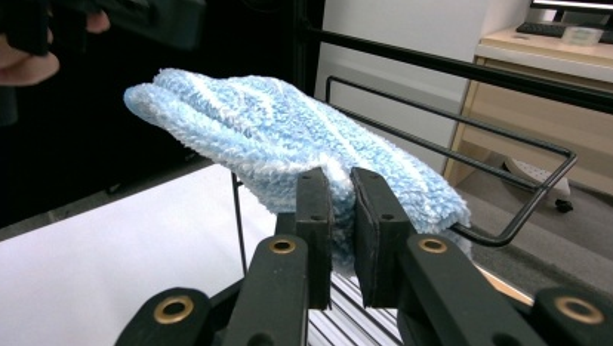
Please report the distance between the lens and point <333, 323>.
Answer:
0.372 metres
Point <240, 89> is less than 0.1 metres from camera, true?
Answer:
Nope
